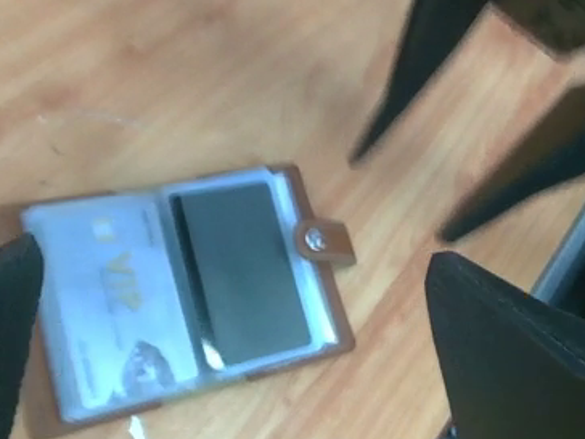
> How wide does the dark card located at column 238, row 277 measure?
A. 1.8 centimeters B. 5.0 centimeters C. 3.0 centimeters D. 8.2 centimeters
B. 5.0 centimeters
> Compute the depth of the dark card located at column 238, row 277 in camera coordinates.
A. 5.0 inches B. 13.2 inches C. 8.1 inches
B. 13.2 inches
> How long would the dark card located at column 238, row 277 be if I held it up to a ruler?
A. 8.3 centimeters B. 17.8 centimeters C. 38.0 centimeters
A. 8.3 centimeters
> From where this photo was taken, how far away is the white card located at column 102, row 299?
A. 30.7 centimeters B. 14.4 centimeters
A. 30.7 centimeters
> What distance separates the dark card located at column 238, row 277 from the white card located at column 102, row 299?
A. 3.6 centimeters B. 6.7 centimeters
B. 6.7 centimeters
